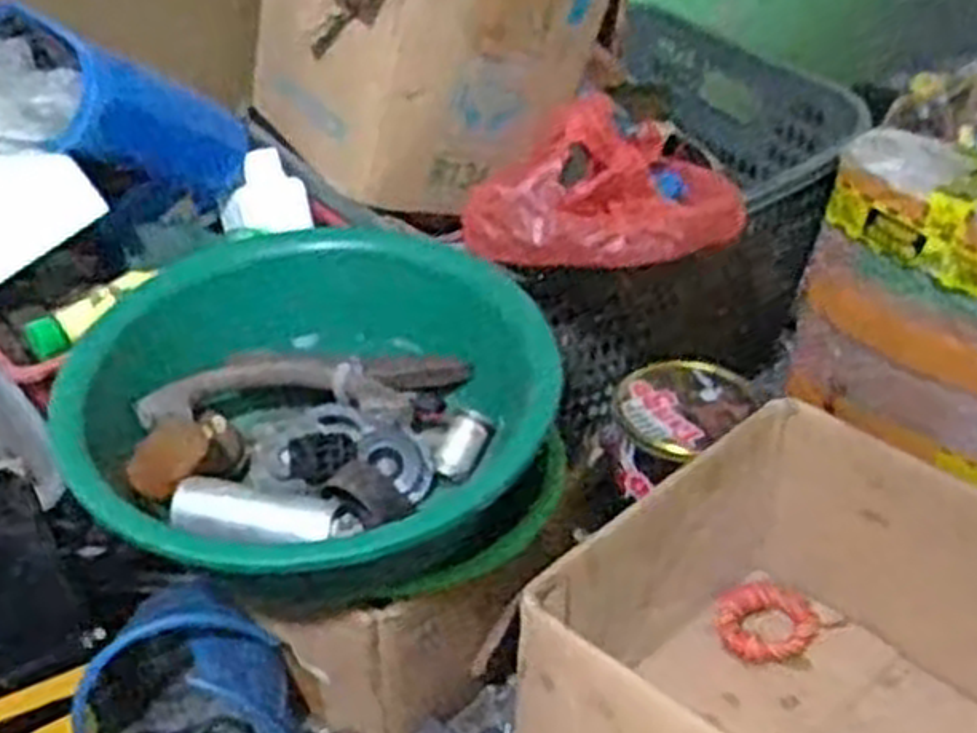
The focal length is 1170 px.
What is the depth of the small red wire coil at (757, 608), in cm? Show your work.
Endpoints: (712, 623), (826, 623)
Physical size ≈ 10.8 cm
Size in pixels = 826 - 712 = 114 px
Depth = focal length * physical size / size in pixels = 1170 * 10.8 / 114 = 110.8 cm
